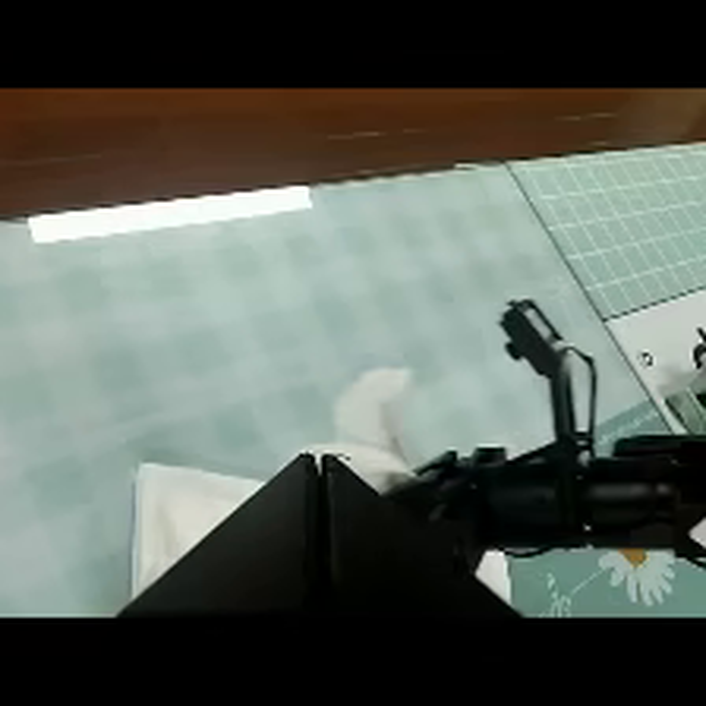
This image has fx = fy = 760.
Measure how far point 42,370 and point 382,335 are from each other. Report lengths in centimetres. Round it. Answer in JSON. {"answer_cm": 33}
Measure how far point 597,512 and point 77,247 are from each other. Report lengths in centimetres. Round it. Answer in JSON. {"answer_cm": 45}
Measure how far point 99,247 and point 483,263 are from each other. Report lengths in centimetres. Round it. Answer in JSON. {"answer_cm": 45}
